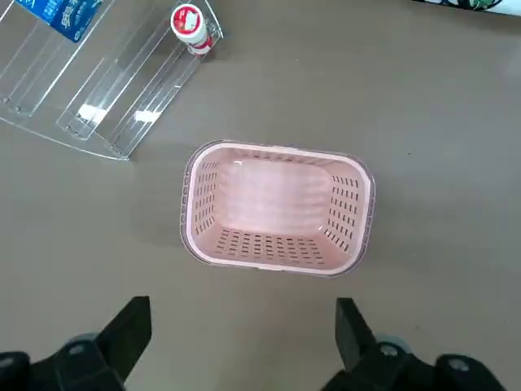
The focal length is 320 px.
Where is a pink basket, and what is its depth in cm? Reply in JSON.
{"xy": [277, 208], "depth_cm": 66.7}
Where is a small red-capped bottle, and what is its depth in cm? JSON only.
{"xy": [189, 24], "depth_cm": 51.0}
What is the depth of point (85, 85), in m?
0.625
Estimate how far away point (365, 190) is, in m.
0.497
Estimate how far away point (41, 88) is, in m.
0.623
